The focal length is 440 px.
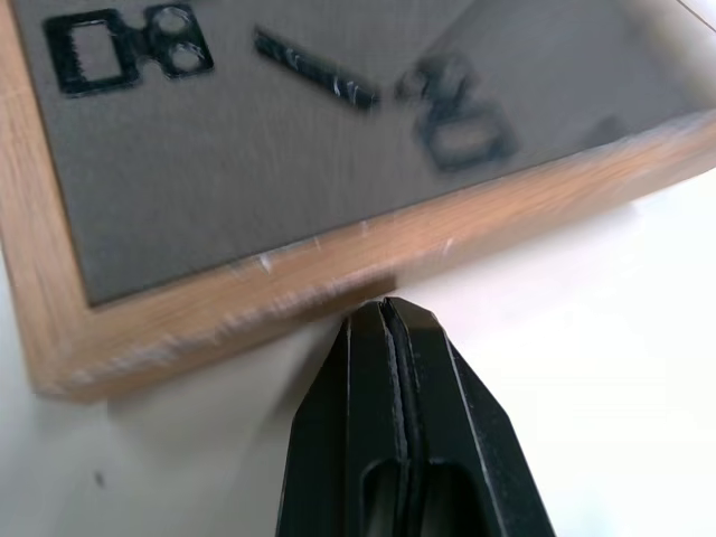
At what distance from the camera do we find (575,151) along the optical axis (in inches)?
3.81

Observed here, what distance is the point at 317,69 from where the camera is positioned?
94 millimetres

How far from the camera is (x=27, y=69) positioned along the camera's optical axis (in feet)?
0.273

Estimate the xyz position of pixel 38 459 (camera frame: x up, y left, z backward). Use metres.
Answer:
(-0.036, 0.060, -0.083)

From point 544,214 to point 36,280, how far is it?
94 millimetres

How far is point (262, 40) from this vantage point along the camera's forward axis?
3.76 inches

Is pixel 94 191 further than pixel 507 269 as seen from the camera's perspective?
No

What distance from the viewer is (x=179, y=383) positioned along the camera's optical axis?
9.3 centimetres

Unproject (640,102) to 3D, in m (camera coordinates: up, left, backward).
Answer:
(0.039, -0.068, -0.103)

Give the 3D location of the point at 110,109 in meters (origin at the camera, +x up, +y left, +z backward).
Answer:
(0.030, 0.045, -0.082)

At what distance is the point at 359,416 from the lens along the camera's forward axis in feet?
0.200

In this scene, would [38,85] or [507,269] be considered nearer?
[38,85]

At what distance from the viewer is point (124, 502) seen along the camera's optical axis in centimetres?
8.2

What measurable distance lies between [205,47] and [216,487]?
0.294ft

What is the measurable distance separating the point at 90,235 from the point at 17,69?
0.133 ft

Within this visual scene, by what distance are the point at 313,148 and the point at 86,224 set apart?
0.138 ft

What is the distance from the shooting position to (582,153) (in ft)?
0.317

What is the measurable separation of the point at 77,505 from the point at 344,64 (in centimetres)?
10.2

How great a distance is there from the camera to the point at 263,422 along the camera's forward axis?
0.300 ft

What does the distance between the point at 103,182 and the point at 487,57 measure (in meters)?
0.086
